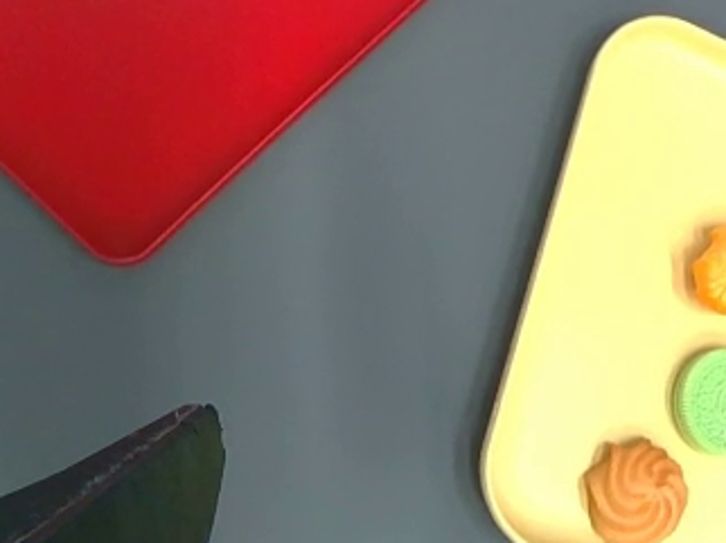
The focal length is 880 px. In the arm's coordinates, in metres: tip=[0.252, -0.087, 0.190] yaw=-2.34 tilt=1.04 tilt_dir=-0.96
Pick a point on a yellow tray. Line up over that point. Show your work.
Yellow tray: pixel (603, 255)
Spot straight below the gripper: (326, 431)
Gap right in the picture ≈ 0.107 m
Gap up in the picture ≈ 0.069 m
Picture right, in the arm's axes = (cos(yaw), sin(yaw)) = (cos(-2.34), sin(-2.34)) = (-0.696, -0.718)
Picture up, in the arm's axes = (-sin(yaw), cos(yaw)) = (0.718, -0.696)
Move = gap right * picture right + gap up * picture up = 0.107 * (-0.696, -0.718) + 0.069 * (0.718, -0.696) = (-0.025, -0.125) m
Goal = tip + move = (0.252, -0.087) + (-0.025, -0.125) = (0.227, -0.212) m
Distance to move = sqrt((-0.025)^2 + (-0.125)^2) = 0.127 m
Already lined up (within 0.02 m)? 0.127 >= 0.02, so no
